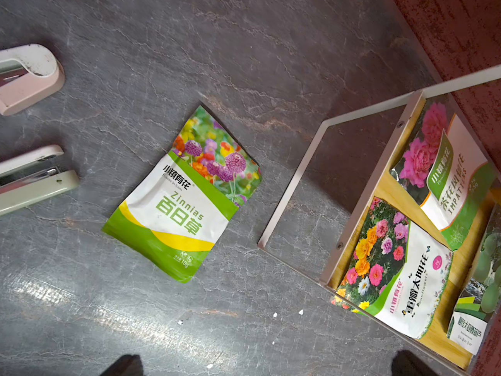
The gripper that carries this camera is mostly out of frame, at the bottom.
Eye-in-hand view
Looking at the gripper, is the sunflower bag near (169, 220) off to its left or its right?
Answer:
left
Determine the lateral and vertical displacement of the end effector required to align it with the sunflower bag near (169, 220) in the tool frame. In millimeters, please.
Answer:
117 to the left, 58 down
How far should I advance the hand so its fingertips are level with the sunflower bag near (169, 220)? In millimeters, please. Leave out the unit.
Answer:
220
